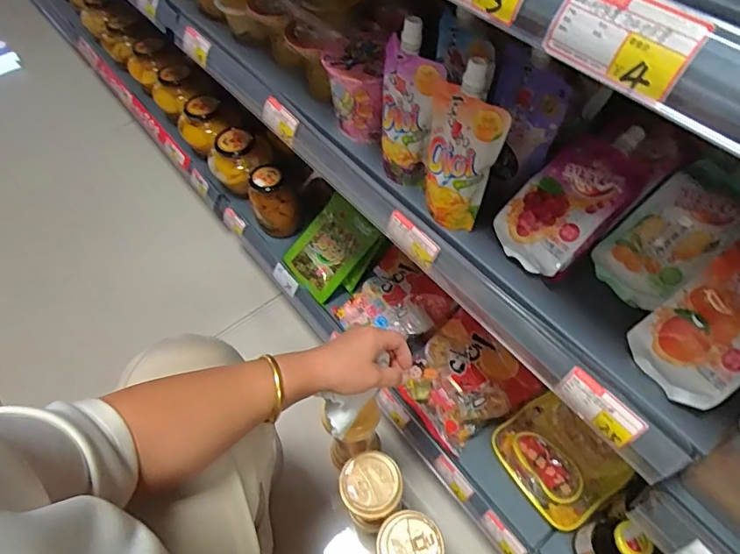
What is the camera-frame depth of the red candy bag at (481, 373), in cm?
77.6
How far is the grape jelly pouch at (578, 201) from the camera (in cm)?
47.2
